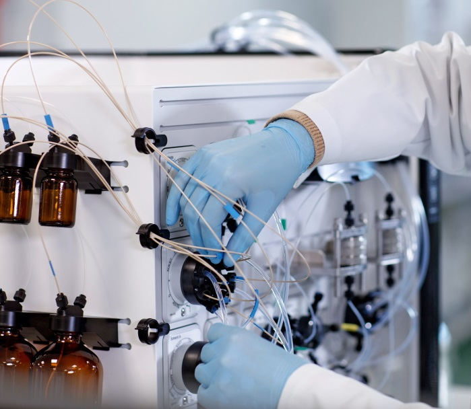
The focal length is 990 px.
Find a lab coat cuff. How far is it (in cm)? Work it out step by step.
Position in the image: (309, 129)
Edges: (287, 111), (323, 155)
Span in the image = √((323 - 287)² + (155 - 111)²) = 57 px
True span ≈ 6.3 cm
Distance = focal length × true span / span in the image = 990 × 6.3 / 57 = 109.4 cm
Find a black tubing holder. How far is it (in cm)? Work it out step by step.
Position in the image: (150, 137)
Edges: (132, 136), (166, 140)
Span in the image = √((166 - 132)² + (140 - 136)²) = 34 px
True span ≈ 3.4 cm
Distance = focal length × true span / span in the image = 990 × 3.4 / 34 = 99.0 cm
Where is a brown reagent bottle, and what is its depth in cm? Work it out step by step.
Position in the image: (67, 363)
Edges: (66, 297), (66, 406)
Span in the image = 406 - 297 = 109 px
True span ≈ 10.8 cm
Distance = focal length × true span / span in the image = 990 × 10.8 / 109 = 98.1 cm
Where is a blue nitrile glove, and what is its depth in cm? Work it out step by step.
Position in the image: (240, 179)
Edges: (169, 225), (305, 130)
Span in the image = √((305 - 169)² + (225 - 130)²) = 166 px
True span ≈ 17.2 cm
Distance = focal length × true span / span in the image = 990 × 17.2 / 166 = 102.6 cm
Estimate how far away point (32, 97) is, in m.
1.06
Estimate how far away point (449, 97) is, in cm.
123.3
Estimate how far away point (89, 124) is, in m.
1.03
